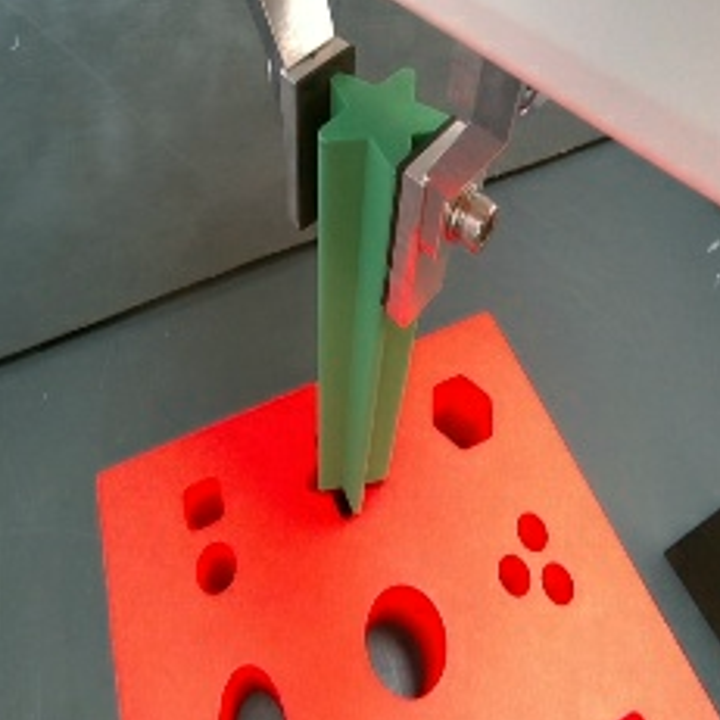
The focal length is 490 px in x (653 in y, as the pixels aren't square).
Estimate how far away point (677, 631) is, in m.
0.265
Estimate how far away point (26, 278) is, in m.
0.317
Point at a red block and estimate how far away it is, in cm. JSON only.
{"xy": [484, 540], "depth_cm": 23.2}
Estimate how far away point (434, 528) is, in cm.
23.4
